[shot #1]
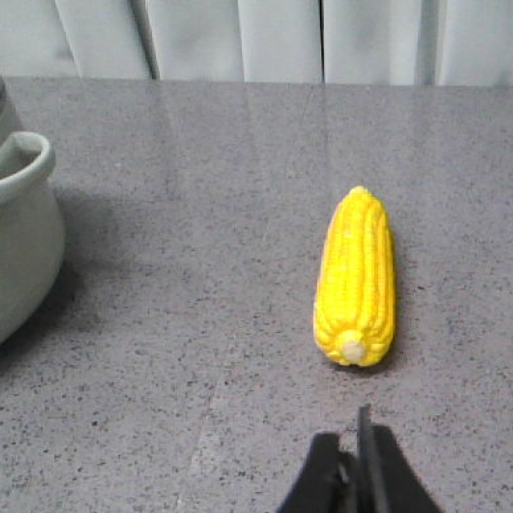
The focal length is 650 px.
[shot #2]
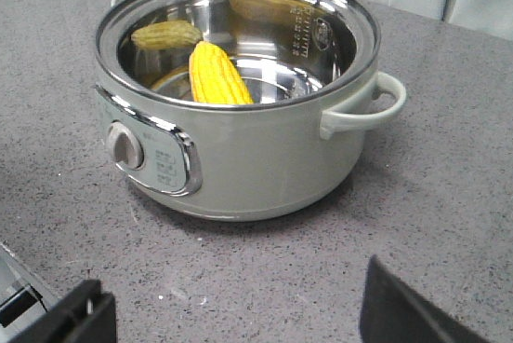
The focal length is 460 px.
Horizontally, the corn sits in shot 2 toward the left.
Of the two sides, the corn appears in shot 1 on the right.
